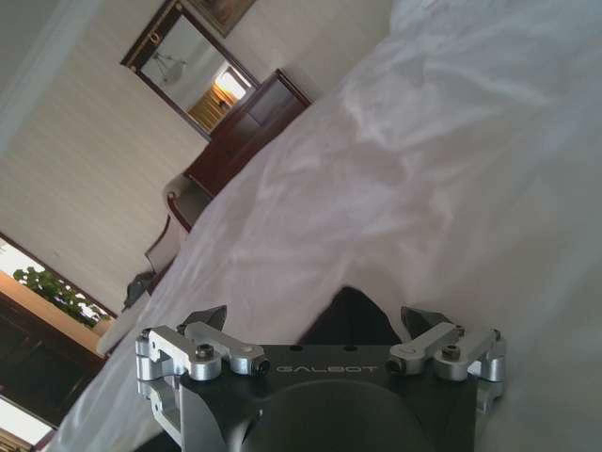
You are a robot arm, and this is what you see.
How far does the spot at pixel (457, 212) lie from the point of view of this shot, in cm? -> Around 23.3 centimeters
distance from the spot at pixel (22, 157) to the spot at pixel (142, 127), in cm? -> Around 126.5 centimeters
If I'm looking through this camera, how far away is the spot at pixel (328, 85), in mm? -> Around 3201 millimeters
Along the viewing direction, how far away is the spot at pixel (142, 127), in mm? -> Around 3418 millimeters
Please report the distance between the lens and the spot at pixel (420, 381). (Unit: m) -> Around 0.120 meters
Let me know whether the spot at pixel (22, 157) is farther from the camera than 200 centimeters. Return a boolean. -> True
